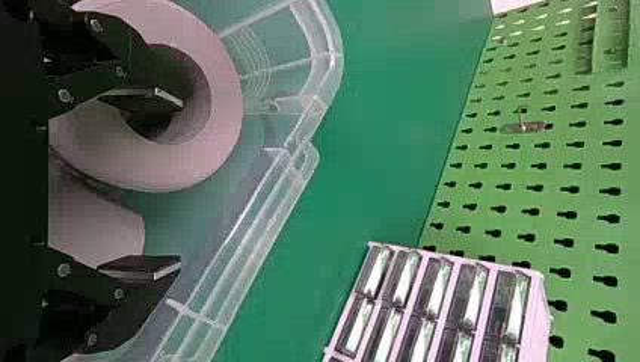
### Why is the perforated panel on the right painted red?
The perforated panel is actually green, not red.

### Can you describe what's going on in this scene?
A black gripper reaches over a clear plastic bin holding pale, thick round rolls, with one finger in the hole of a roll. The bin sits on a green surface beside a pale pinkish holder with rows of compartments. A green pegboard with dark keyhole-shaped slots is on the right.

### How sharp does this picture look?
Somewhat soft, with slight blur.

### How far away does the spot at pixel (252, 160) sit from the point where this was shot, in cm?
approx. 19.5 cm

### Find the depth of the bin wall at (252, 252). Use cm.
approx. 17.1 cm

